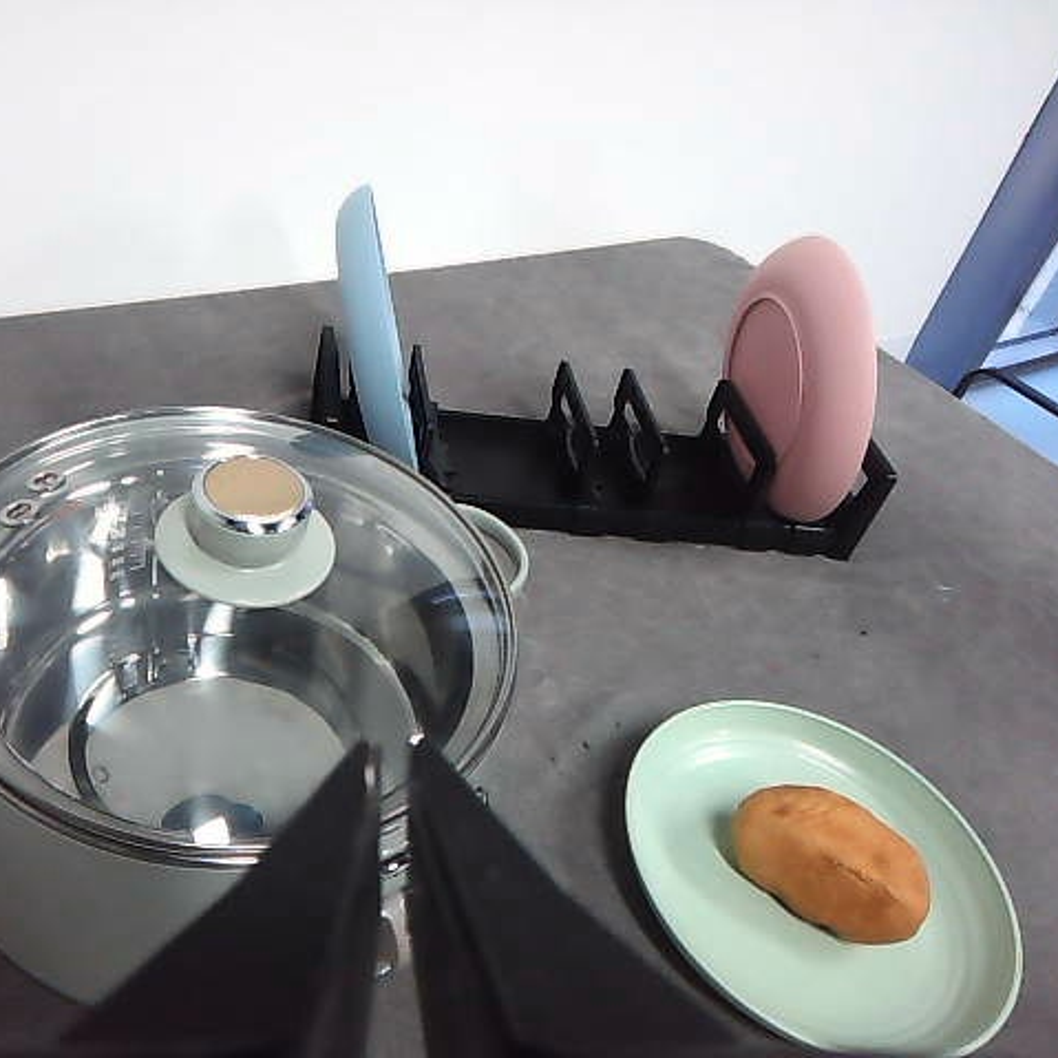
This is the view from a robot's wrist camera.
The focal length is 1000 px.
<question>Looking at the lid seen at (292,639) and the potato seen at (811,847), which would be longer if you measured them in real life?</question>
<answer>the lid</answer>
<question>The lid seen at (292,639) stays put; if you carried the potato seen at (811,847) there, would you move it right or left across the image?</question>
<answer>left</answer>
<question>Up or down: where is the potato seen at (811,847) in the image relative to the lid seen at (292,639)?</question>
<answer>down</answer>
